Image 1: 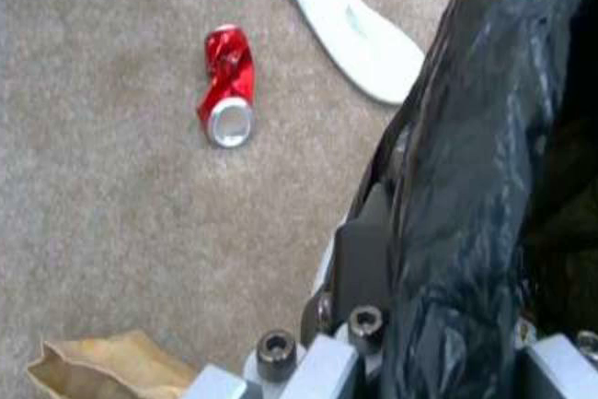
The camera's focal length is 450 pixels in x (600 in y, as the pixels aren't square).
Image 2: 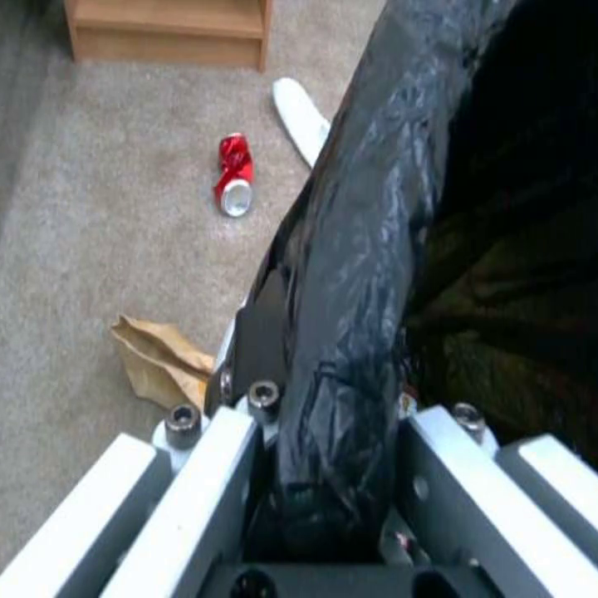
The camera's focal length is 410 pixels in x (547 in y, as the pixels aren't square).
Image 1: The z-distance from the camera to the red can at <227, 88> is 53.8 cm.
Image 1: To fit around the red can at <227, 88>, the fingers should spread 5.5 cm.
